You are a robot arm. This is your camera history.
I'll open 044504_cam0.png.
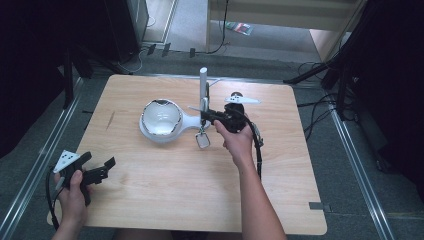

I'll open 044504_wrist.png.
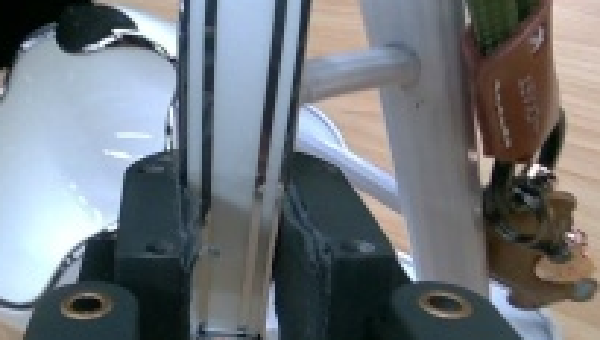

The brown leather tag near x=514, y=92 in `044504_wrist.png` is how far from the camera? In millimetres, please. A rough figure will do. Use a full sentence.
Relative to the camera, the brown leather tag near x=514, y=92 in `044504_wrist.png` sits at a depth of 133 mm.

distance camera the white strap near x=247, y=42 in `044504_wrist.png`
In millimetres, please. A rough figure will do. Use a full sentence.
The white strap near x=247, y=42 in `044504_wrist.png` appears at a camera distance of 82 mm.

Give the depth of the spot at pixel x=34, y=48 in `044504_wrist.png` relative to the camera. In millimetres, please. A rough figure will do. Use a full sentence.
Looking through the camera, the spot at pixel x=34, y=48 in `044504_wrist.png` is about 254 mm away.

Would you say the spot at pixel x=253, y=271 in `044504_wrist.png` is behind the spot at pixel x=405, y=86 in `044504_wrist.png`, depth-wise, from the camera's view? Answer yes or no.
no

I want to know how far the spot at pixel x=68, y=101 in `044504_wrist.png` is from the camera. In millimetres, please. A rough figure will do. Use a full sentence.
In camera coordinates, the spot at pixel x=68, y=101 in `044504_wrist.png` has a depth of 273 mm.

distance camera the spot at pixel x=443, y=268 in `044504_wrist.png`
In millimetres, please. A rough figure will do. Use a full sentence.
The estimated depth of the spot at pixel x=443, y=268 in `044504_wrist.png` from the camera is 181 mm.

